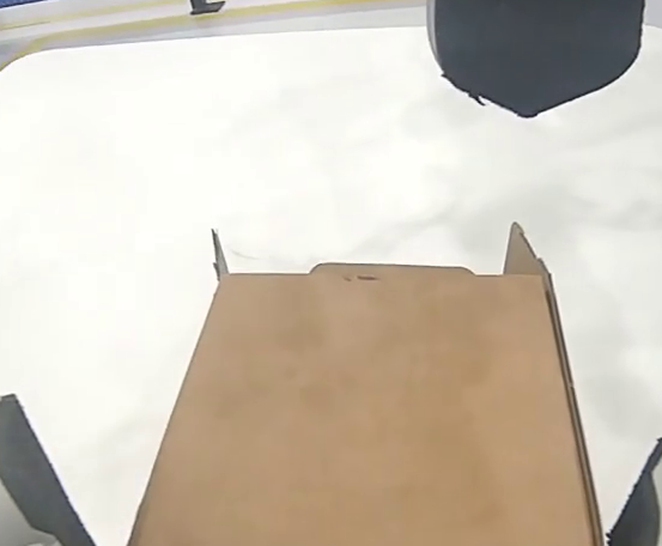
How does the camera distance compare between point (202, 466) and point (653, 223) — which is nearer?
point (202, 466)

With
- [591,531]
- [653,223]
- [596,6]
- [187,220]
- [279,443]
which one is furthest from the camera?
[187,220]

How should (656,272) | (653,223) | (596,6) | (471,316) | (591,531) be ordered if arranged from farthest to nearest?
(653,223) → (656,272) → (596,6) → (471,316) → (591,531)

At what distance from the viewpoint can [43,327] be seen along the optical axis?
0.27 metres

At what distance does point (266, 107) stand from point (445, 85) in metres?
0.13

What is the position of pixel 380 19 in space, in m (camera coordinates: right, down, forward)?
(0.212, -1.056, 2.724)

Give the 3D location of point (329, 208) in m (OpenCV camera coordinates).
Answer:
(-0.001, -0.034, 0.334)

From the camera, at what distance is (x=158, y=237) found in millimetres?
326

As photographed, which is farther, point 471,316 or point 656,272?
point 656,272

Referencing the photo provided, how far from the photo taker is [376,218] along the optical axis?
0.32 metres

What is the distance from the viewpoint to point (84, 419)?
22.5 cm

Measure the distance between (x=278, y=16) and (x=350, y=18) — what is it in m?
0.34

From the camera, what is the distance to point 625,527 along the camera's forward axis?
0.10 metres

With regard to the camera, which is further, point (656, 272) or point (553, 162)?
point (553, 162)

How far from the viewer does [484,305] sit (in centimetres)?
13.9

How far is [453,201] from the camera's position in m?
0.33

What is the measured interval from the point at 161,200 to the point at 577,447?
0.30 m

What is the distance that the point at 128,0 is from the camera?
3.06 m

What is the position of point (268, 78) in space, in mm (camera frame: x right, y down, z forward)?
(-48, -149, 495)

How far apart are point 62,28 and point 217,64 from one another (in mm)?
3075

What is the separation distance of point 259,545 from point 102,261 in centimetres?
25.3

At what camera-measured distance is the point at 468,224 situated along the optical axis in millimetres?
310

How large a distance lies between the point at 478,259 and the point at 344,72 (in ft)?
0.86
